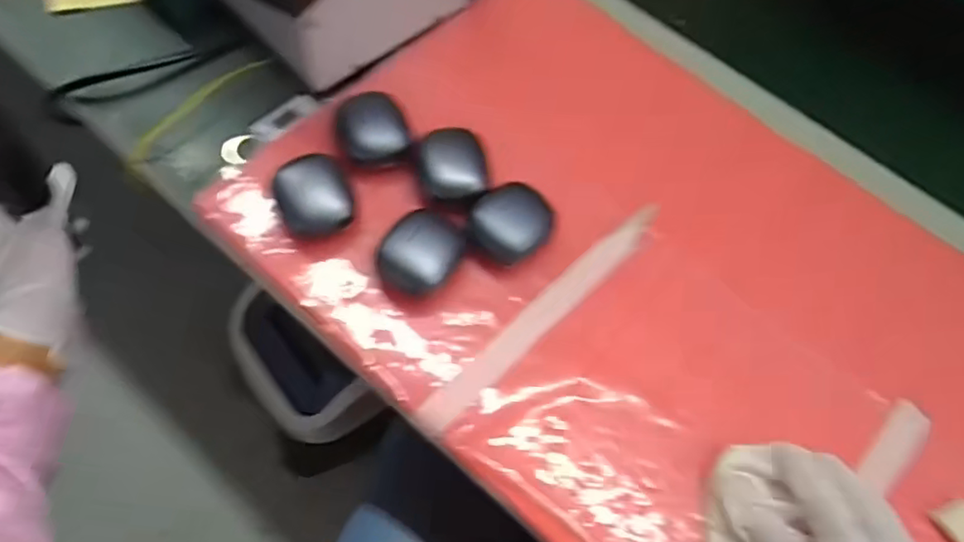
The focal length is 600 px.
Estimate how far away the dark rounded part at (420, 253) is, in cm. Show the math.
Opposite edges: (448, 219), (389, 288)
Actual span ≈ 5.8 cm
Span in pixels = √((448 − 389)² + (288 − 219)²) = 91 px
Distance from the camera = focal length × actual span / span in pixels = 600 × 5.8 / 91 = 38.2 cm
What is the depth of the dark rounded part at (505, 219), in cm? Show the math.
Opposite edges: (478, 250), (543, 196)
Actual span ≈ 5.5 cm
Span in pixels = √((543 − 478)² + (250 − 196)²) = 85 px
Distance from the camera = focal length × actual span / span in pixels = 600 × 5.5 / 85 = 38.8 cm
